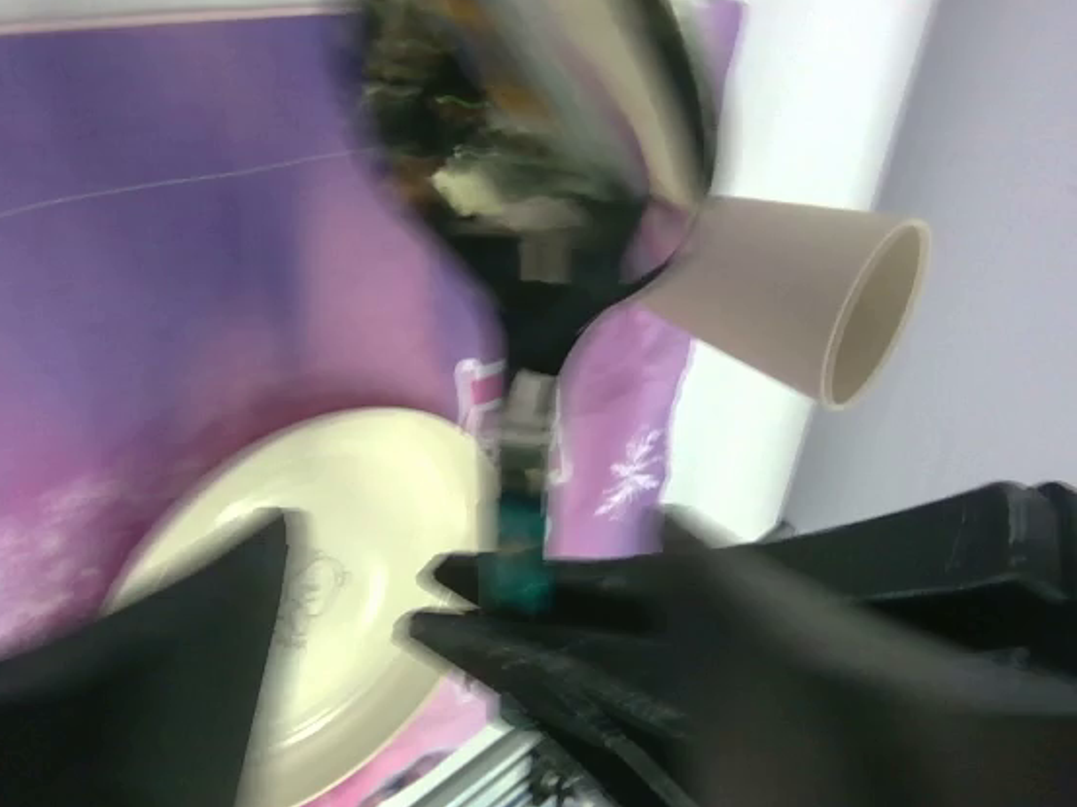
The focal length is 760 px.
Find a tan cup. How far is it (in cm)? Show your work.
Pixel: (801, 292)
Edges: (745, 363), (828, 209)
Apparent span = √((828 − 745)² + (363 − 209)²) = 175 px
True span ≈ 7.4 cm
Depth = focal length × true span / apparent span = 760 × 7.4 / 175 = 32.1 cm
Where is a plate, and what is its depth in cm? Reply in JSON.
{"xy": [387, 489], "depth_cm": 33.3}
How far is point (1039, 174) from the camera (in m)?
0.565
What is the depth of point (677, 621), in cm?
14.9
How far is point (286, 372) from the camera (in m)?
0.276
